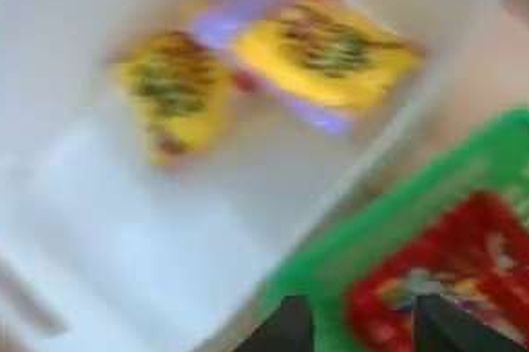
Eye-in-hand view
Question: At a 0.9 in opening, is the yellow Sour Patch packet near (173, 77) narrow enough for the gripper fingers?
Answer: no

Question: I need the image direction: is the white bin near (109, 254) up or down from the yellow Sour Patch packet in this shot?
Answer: down

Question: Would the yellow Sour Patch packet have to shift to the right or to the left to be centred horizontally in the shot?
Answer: right

